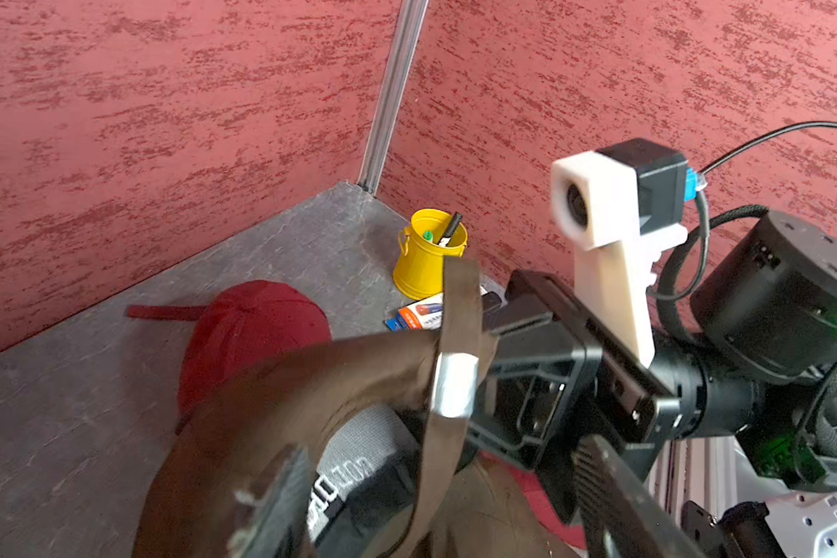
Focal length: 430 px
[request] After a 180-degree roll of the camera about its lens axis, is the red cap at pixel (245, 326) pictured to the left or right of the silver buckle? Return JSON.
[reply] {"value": "right"}
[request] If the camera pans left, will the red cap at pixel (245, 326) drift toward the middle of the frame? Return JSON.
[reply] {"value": "yes"}
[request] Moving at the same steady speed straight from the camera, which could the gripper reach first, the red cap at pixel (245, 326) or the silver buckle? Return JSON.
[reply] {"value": "the silver buckle"}
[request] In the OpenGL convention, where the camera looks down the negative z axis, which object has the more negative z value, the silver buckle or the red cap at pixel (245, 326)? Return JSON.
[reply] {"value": "the red cap"}
